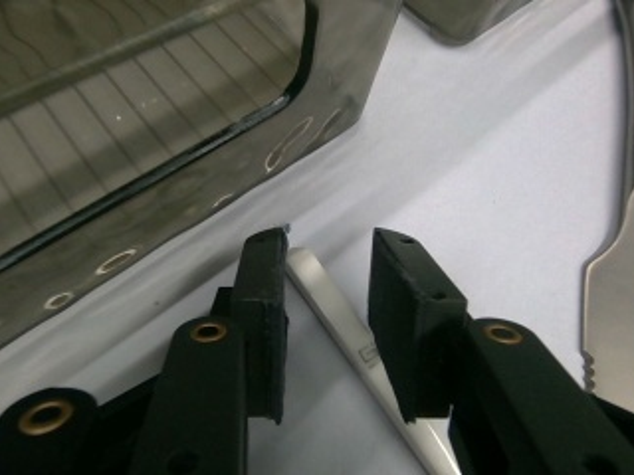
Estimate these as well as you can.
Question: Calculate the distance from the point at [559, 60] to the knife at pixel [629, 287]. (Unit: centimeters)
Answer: Around 8.8 centimeters.

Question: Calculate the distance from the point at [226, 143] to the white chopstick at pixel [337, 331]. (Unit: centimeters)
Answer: Around 5.5 centimeters.

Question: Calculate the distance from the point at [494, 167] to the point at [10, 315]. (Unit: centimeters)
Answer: Around 14.0 centimeters.

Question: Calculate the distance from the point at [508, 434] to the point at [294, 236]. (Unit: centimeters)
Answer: Around 7.9 centimeters.

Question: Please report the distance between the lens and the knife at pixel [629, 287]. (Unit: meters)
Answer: 0.127 meters or so.

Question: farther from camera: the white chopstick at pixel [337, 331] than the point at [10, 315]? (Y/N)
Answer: Y

